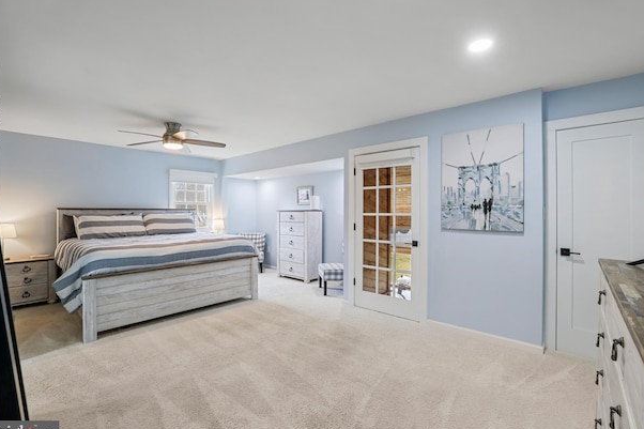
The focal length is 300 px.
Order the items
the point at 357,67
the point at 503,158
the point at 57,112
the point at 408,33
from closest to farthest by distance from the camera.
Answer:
1. the point at 408,33
2. the point at 357,67
3. the point at 503,158
4. the point at 57,112

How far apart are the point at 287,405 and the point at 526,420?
4.84ft

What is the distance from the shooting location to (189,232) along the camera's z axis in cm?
528

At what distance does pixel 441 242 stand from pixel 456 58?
71.4 inches

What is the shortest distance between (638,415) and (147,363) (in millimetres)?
2962

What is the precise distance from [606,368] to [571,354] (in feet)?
5.16

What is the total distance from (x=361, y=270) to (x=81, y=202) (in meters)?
4.53

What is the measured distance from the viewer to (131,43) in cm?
201

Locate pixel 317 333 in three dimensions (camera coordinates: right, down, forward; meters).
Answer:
(-0.05, 1.23, 3.07)

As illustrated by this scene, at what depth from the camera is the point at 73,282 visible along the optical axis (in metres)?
3.10

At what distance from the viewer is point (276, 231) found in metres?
6.56

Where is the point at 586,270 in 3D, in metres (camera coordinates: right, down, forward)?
(2.29, 0.48, 2.53)

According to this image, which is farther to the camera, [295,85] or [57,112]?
[57,112]

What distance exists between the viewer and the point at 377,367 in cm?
239

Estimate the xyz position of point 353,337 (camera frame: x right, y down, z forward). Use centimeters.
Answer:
(32, 123, 297)

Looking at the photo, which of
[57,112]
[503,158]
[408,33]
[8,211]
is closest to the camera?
[408,33]

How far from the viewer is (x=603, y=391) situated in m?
1.39

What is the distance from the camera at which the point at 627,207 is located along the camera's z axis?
7.72ft

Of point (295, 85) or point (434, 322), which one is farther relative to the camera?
point (434, 322)

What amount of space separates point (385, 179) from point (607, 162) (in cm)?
203

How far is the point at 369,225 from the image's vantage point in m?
3.88

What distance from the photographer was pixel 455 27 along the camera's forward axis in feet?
5.89
